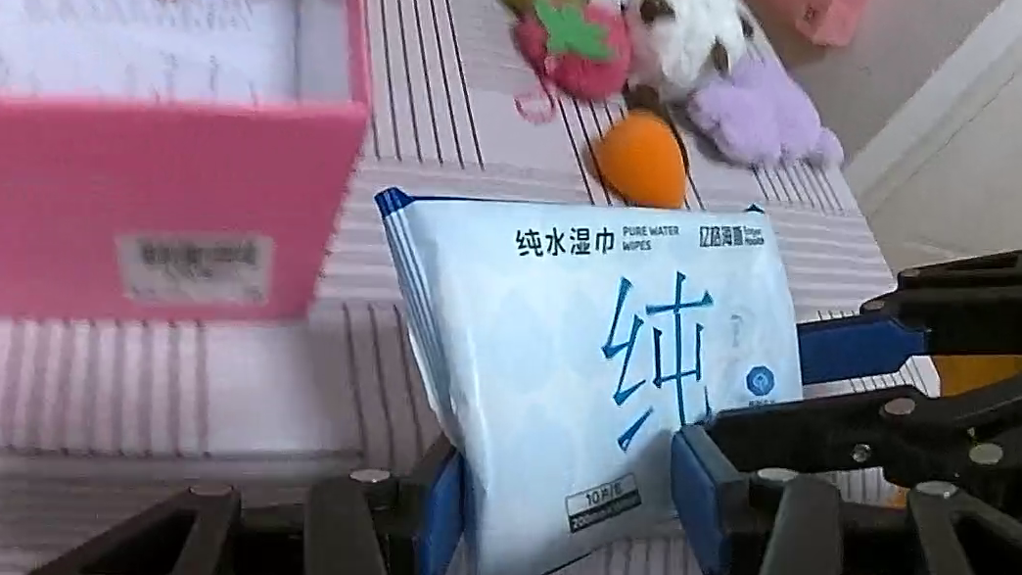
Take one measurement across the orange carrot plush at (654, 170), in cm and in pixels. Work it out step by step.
Physical size ≈ 5.2 cm
Endpoints: (611, 127), (684, 200)
Size in the image = √((684 - 611)² + (200 - 127)²) = 103 px
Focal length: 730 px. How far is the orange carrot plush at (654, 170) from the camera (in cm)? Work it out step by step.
Depth = focal length · physical size / size in the image = 730 · 5.2 / 103 = 36.9 cm
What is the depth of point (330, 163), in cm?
18.9
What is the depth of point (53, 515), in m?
0.179
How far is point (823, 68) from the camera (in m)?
1.105
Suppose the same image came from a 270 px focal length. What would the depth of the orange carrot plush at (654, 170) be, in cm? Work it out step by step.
Depth = focal length · physical size / size in the image = 270 · 5.2 / 103 = 13.6 cm
